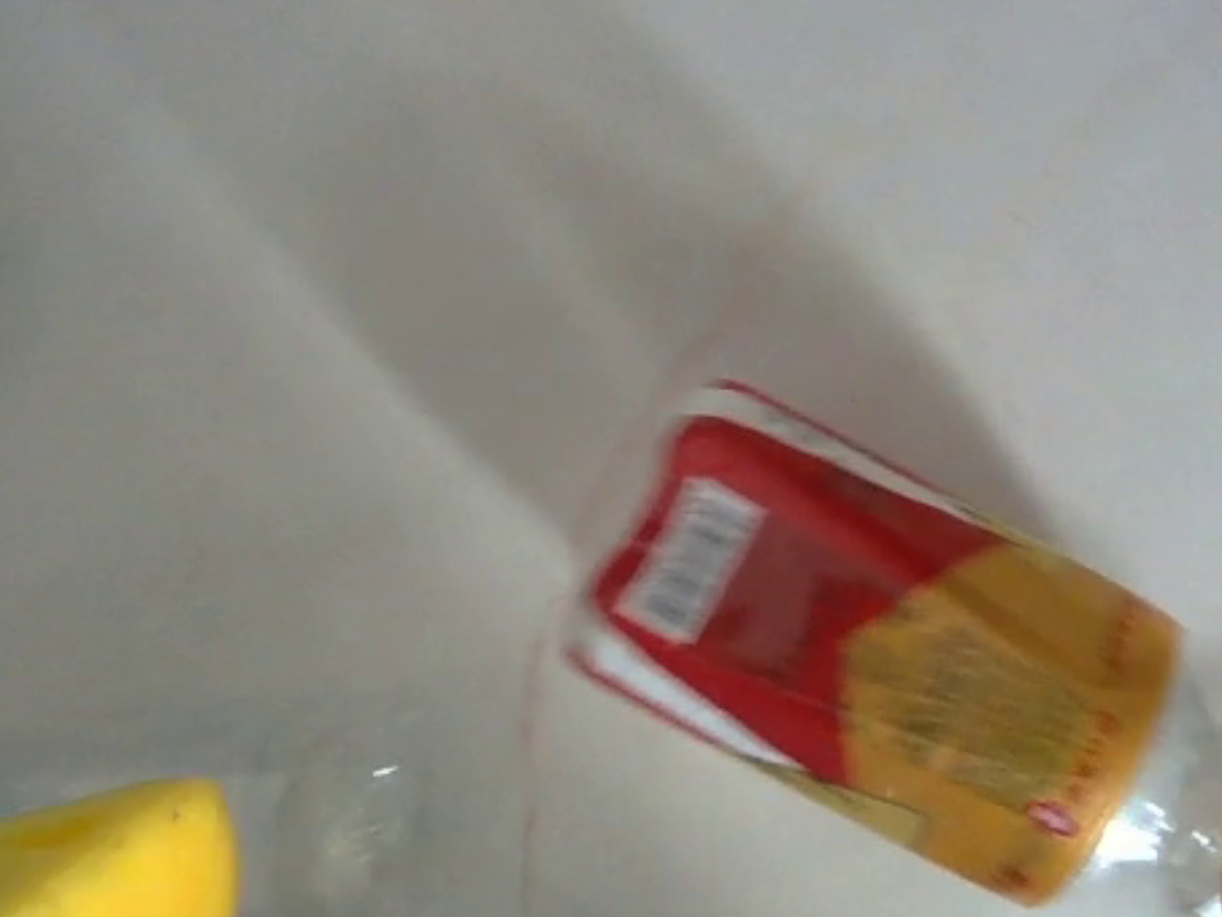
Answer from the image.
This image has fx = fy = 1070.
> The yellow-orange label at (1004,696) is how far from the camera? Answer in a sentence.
The camera sees the yellow-orange label at (1004,696) at a depth of 6.5 inches.
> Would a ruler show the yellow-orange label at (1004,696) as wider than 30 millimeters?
yes
